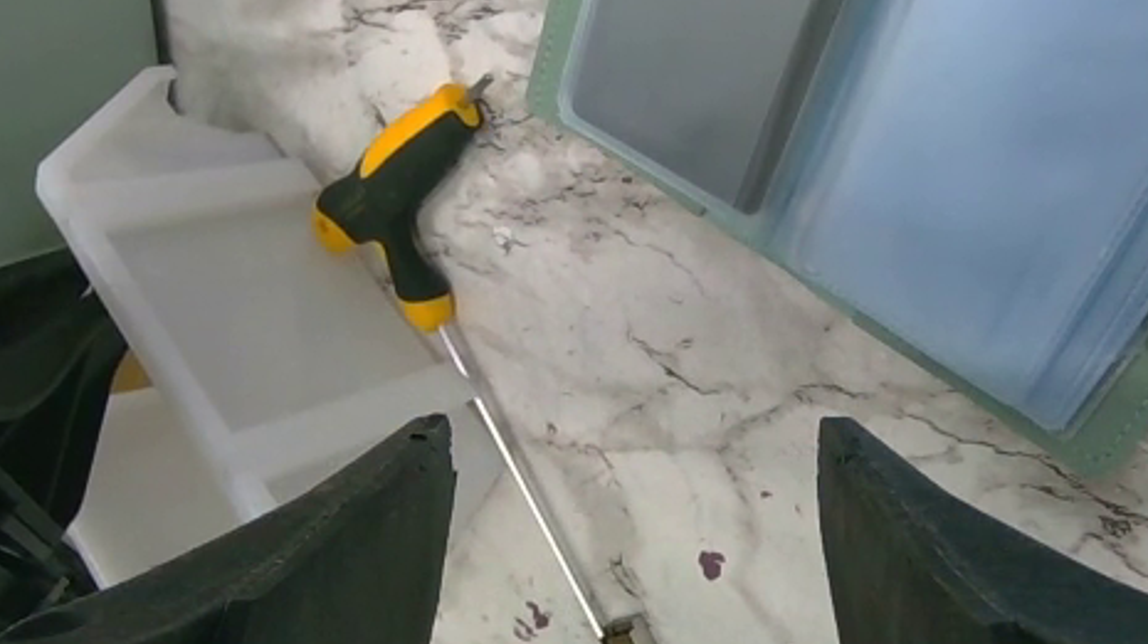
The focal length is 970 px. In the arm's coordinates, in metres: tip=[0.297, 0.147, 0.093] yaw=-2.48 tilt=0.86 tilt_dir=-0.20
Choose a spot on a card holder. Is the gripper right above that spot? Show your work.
Card holder: at (993, 45)
Going straight down, the gripper lands at: (861, 328)
Gap right in the picture ≈ 0.028 m
Gap up in the picture ≈ 0.058 m
Picture right, in the arm's axes = (cos(yaw), sin(yaw)) = (cos(-2.48), sin(-2.48)) = (-0.789, -0.614)
Picture up, in the arm's axes = (-sin(yaw), cos(yaw)) = (0.614, -0.789)
Move = gap right · picture right + gap up · picture up = 0.028 · (-0.789, -0.614) + 0.058 · (0.614, -0.789) = (0.014, -0.063) m
Target = tip + move = (0.297, 0.147) + (0.014, -0.063) = (0.311, 0.084) m
Length of the move = √(0.014² + (-0.063)²) = 0.065 m
Lined up (within 0.02 m)? 0.065 ≥ 0.02, so no
